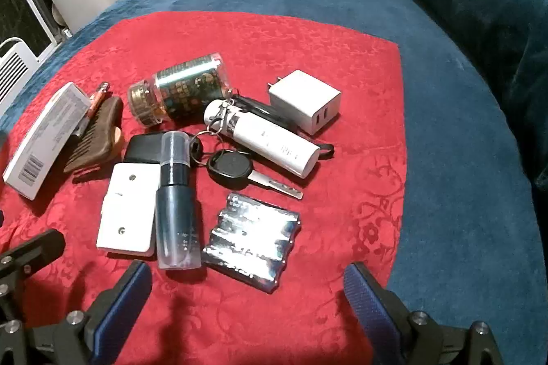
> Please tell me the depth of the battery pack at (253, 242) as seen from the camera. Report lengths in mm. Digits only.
145
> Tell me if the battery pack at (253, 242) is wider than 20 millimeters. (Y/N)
Y
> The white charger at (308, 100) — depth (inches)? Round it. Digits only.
7
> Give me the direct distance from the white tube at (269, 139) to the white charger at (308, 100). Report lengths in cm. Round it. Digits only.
5
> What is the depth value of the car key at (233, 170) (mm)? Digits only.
169
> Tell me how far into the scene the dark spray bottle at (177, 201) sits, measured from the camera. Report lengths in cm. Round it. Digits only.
15
